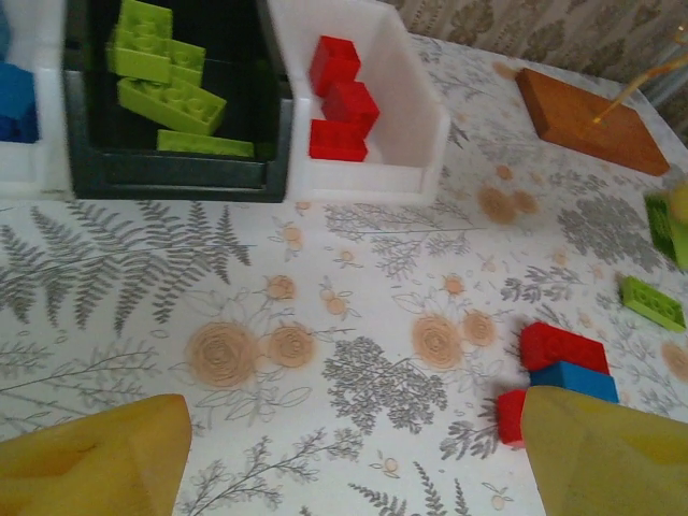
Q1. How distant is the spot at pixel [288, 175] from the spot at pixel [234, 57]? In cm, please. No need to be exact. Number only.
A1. 15

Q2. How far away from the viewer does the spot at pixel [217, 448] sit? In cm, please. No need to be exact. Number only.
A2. 21

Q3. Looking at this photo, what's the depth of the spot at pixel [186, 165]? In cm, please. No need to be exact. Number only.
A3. 25

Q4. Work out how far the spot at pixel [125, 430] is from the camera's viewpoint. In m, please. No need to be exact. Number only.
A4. 0.07

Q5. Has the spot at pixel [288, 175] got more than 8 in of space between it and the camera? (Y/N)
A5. Y.

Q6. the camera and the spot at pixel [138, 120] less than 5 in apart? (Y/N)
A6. N.

